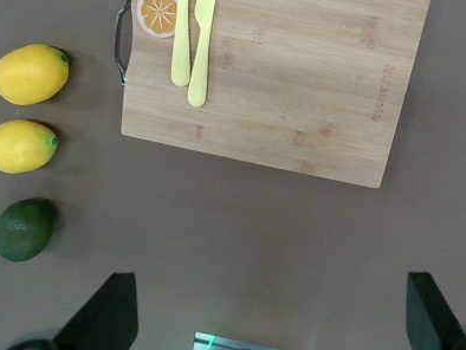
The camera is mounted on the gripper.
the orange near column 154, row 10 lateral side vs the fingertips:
Left
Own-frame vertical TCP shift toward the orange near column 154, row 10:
Up
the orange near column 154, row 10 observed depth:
520 millimetres
